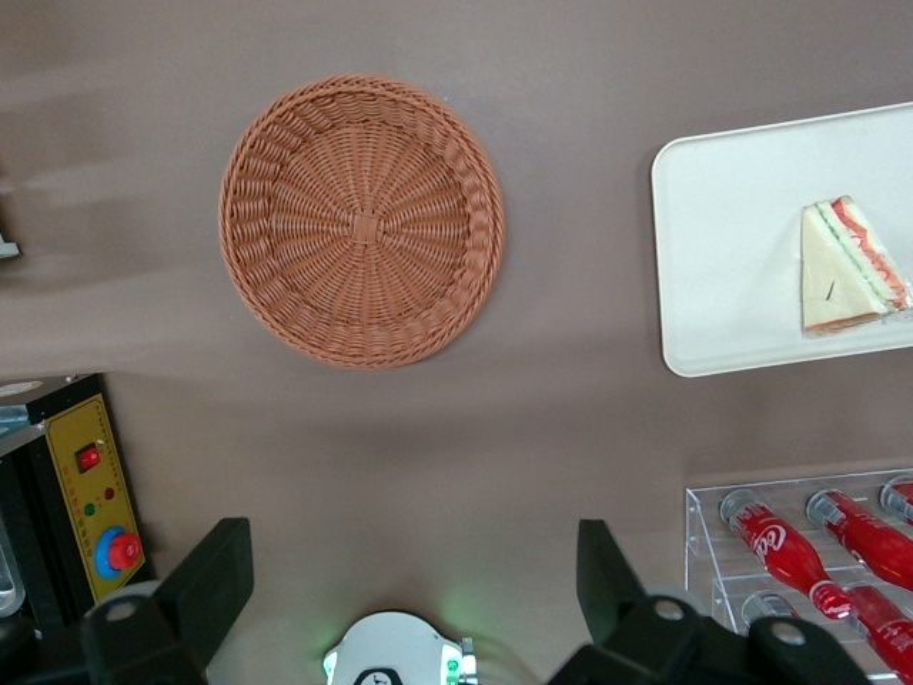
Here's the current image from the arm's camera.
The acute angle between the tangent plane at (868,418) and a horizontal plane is 0 deg.
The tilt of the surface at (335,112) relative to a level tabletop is 57 deg.
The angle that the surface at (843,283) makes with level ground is 83 deg.
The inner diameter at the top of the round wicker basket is 28 cm.
